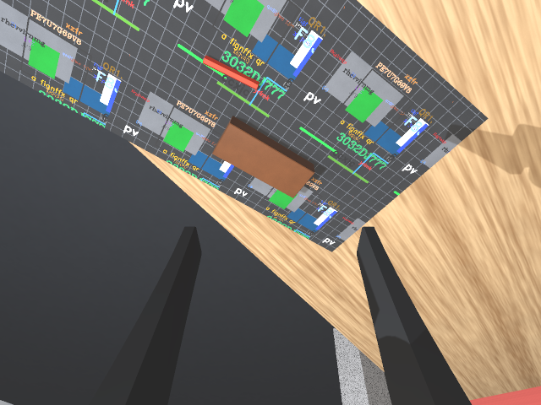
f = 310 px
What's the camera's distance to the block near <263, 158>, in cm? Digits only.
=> 38.1
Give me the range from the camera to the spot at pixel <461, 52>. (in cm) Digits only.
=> 32.3
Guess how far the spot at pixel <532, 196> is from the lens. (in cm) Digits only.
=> 42.5
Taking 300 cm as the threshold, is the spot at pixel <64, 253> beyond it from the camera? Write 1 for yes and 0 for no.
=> 0
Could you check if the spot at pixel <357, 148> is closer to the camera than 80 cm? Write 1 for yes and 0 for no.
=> 1
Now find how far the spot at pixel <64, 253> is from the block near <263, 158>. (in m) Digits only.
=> 1.929
